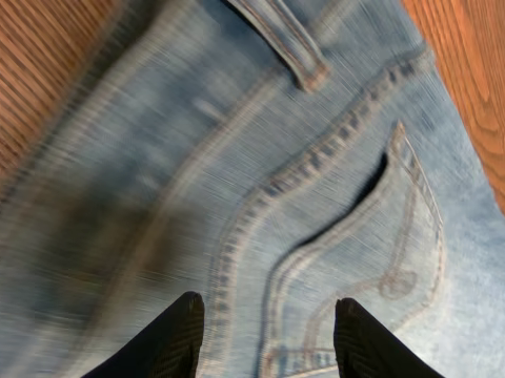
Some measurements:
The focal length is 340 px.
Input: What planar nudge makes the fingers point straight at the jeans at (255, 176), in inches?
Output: left: 0.3; up: 0.0
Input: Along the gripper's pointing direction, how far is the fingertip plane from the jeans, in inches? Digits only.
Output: 3.6
